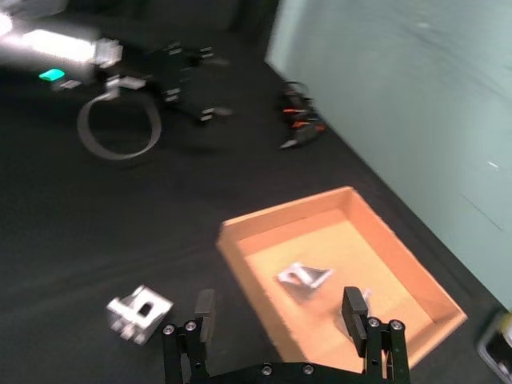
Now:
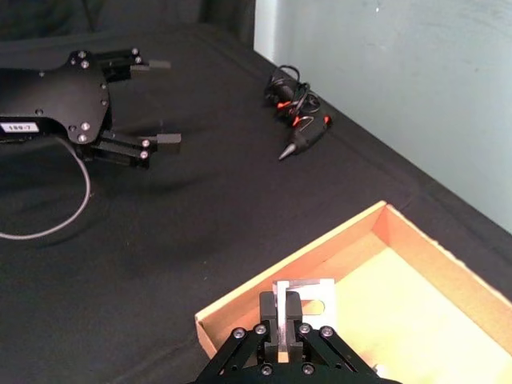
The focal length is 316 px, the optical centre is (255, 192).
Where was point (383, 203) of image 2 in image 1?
[349, 188]
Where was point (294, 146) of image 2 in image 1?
[295, 141]
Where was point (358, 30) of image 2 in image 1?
[356, 66]
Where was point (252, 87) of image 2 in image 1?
[267, 93]
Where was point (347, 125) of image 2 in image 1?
[334, 136]
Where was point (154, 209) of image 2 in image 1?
[191, 162]
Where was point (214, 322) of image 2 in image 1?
[232, 232]
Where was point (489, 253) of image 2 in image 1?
[413, 238]
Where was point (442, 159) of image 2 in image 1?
[402, 182]
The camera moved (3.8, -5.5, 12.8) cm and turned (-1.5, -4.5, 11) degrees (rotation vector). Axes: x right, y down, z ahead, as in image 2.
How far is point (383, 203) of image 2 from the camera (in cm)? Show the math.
Same point in image 1: (349, 188)
Lens distortion: small
Without the rotation = (349, 188) rotated by (1.5, 4.5, -11) degrees = (373, 159)
Disparity in y = 159 - 203 = -44 px
Pixels from centre = 159 - 192 = -33 px
Depth = (focal length × move down - pixels from centre × move ahead) / disparity = (316 × (-5.5) - (-33) × 12.8) / (-44) = (-1738 - (-422.4)) / (-44) = -1315.6 / (-44) = 29.9 cm
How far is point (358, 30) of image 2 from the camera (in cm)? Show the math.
Same point in image 1: (356, 66)
Lens distortion: small
Without the rotation = (356, 66) rotated by (1.5, 4.5, -11) degrees = (357, 33)
Disparity in y = 33 - 30 = 3 px, too small to triangulate
Depth by eye ≈ 71.8 cm
